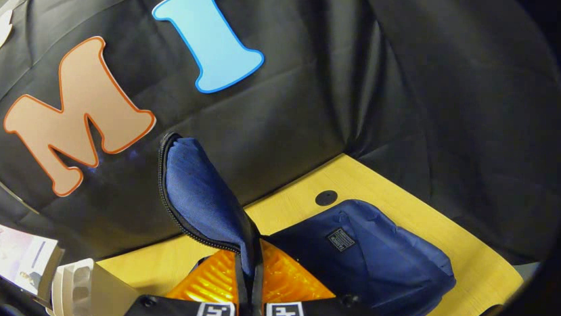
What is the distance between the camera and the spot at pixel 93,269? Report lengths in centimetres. 24.6
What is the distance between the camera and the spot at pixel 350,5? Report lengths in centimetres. 42.7
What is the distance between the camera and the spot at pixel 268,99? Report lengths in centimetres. 47.5
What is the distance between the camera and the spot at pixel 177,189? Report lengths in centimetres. 11.1
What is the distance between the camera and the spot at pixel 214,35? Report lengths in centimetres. 39.1
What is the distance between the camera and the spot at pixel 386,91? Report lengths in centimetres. 54.4
